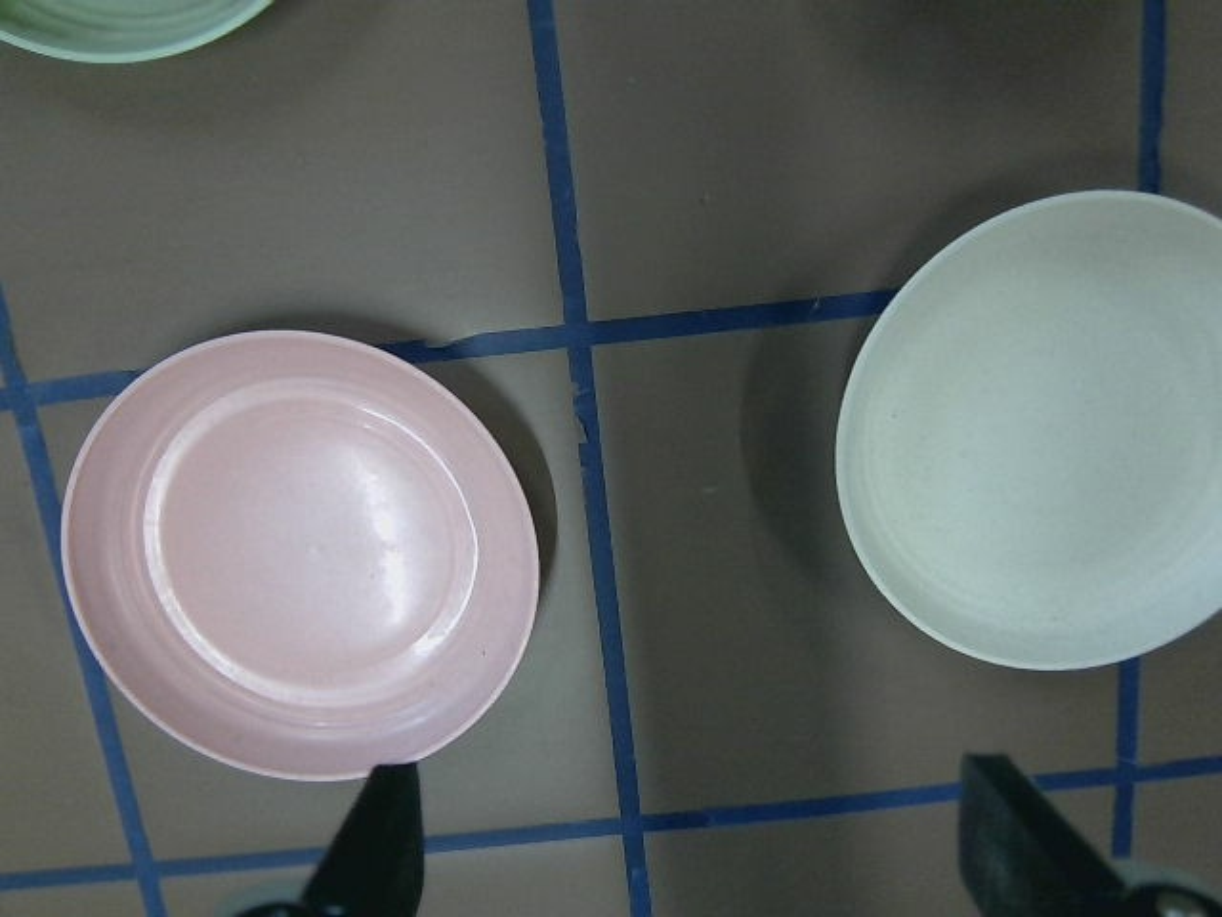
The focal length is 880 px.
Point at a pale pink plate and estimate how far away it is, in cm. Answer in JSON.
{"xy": [302, 553], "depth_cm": 34.8}
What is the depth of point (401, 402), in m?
0.332
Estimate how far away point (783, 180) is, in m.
0.320
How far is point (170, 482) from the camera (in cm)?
34.0
